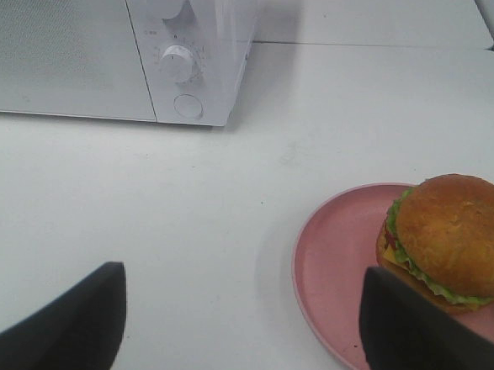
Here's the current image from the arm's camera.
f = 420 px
the burger lateral position vs fingertips (cm): 15.1 right
forward reach from the fingertips to the burger (cm): 16.5
L/R of the pink plate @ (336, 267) w.r.t. gripper: right
